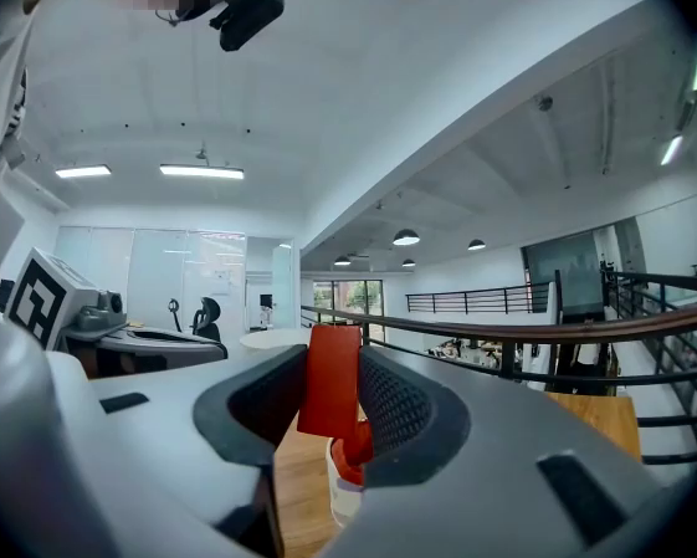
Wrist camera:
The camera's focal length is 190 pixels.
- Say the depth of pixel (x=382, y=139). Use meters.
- approx. 1.40 metres
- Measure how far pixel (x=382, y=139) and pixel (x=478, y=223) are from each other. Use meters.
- approx. 5.76 metres
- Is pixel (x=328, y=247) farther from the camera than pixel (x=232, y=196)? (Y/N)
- Y
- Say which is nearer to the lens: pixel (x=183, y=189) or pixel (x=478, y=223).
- pixel (x=183, y=189)
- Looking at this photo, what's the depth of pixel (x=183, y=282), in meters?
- approx. 2.61 metres
